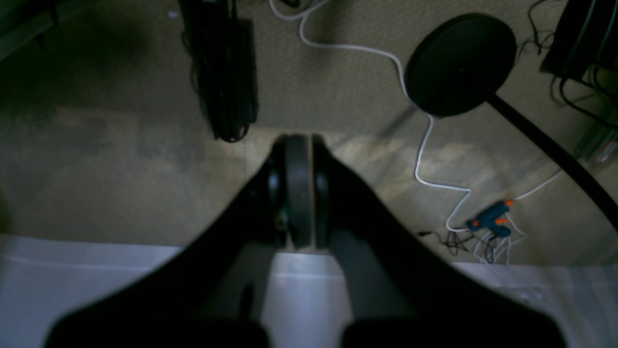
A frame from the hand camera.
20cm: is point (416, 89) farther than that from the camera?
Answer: Yes
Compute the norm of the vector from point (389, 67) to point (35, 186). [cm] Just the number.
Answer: 53.0
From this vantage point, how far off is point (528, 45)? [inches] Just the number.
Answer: 11.9
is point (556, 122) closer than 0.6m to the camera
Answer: Yes
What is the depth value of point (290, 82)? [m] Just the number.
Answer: 0.316
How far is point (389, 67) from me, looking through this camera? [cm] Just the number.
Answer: 31.1
